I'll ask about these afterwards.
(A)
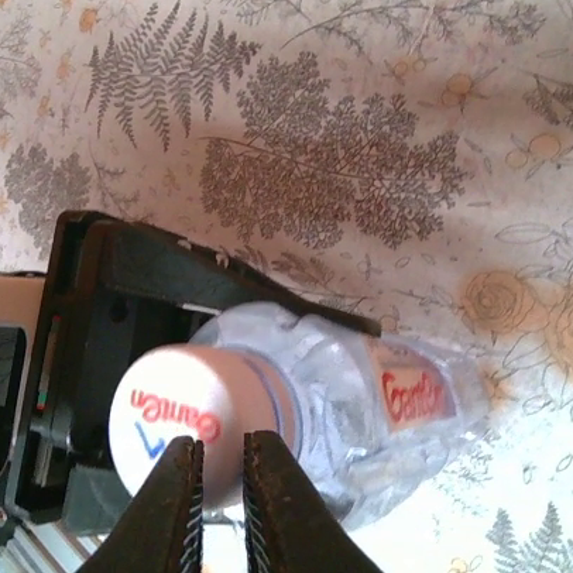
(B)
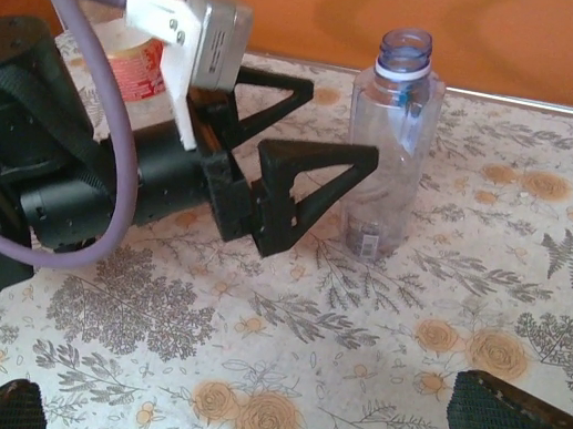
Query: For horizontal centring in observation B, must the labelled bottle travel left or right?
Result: Left
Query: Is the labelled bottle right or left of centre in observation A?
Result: Right
